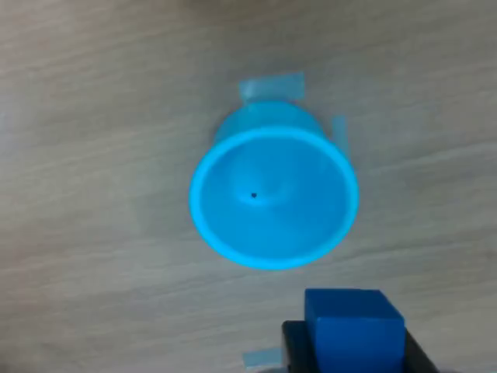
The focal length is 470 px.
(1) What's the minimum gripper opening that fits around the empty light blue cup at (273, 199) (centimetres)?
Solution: Approximately 9.7cm
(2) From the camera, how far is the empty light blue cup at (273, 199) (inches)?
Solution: Approximately 13.9in
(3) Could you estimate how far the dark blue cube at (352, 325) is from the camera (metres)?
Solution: Approximately 0.133m
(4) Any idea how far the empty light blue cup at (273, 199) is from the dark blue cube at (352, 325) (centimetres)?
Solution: Approximately 22.3cm
